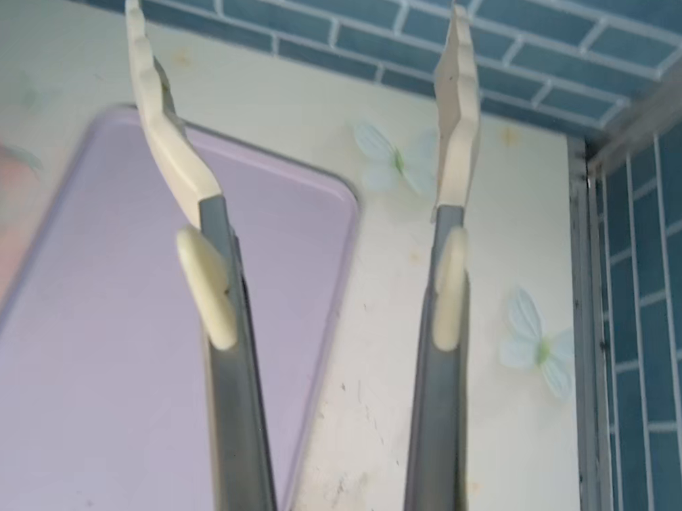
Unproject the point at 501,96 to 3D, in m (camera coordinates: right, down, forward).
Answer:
(0.193, -0.176, 0.571)

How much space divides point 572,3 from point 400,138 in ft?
0.649

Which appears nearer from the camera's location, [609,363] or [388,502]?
[388,502]

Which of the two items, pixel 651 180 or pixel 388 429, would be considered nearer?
pixel 388 429

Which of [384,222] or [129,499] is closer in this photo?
[129,499]

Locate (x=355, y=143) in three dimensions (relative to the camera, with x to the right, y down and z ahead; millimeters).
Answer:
(16, -113, 515)

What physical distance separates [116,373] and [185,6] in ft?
1.208

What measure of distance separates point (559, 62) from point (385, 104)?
19.0 centimetres

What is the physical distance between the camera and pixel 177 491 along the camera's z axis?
0.358 meters

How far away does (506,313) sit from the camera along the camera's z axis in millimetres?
483

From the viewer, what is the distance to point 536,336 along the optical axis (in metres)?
0.479

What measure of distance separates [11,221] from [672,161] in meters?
0.675

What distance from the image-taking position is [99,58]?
482 mm

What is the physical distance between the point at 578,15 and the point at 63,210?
522 mm

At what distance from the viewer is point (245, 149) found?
0.471 m

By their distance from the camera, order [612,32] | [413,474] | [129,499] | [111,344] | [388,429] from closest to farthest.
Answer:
1. [413,474]
2. [129,499]
3. [111,344]
4. [388,429]
5. [612,32]

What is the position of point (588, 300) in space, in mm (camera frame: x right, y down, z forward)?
(295, 52, 547)

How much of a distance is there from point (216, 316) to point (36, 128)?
0.459 m

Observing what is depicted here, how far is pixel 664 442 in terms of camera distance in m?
0.440

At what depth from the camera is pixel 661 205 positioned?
0.523 metres

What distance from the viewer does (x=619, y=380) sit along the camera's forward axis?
0.515m

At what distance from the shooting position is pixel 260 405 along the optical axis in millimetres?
82

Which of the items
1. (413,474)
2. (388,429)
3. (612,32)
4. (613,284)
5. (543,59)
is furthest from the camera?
(613,284)
